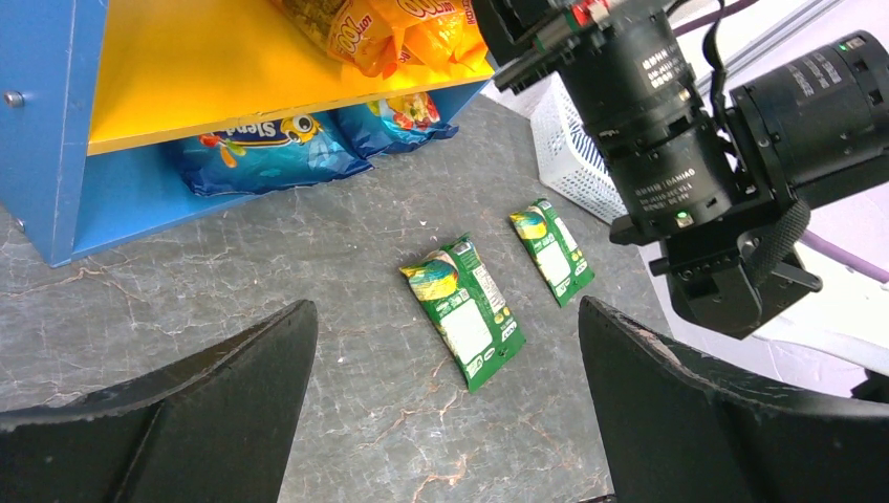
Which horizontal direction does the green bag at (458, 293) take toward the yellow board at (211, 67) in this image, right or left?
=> Left
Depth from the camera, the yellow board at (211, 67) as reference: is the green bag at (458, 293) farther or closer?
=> Farther
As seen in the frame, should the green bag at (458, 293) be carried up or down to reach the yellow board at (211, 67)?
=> Up
